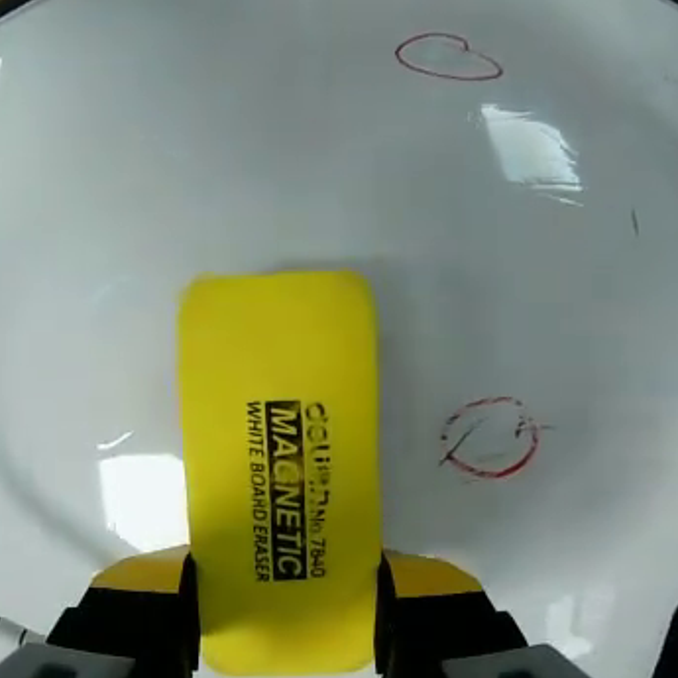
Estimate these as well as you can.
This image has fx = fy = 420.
Estimate the yellow eraser's real width, not how big it looks in the image.
4.3 cm.
Need depth of the yellow eraser from the camera.
9.2 cm.
